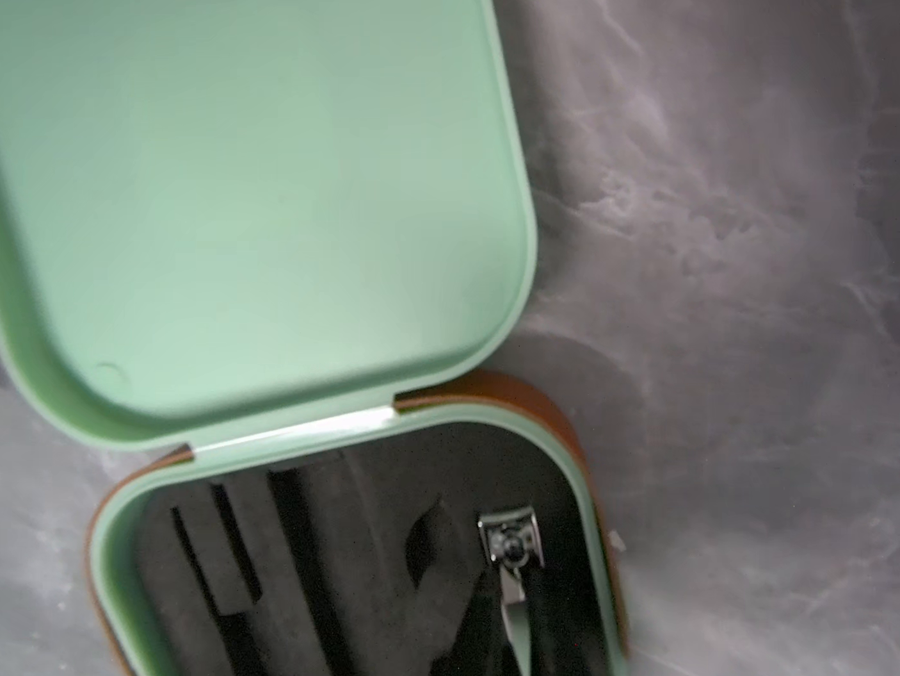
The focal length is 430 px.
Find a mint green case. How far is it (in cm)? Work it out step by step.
Pixel: (228, 159)
Edges: (33, 405), (522, 305)
Size in pixels = √((522 - 33)² + (405 - 305)²) = 499 px
True size ≈ 9.7 cm
Distance from the camera = focal length · true size / size in pixels = 430 · 9.7 / 499 = 8.4 cm
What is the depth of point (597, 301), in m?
0.095
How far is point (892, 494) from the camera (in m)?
0.104
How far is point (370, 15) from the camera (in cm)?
7.9
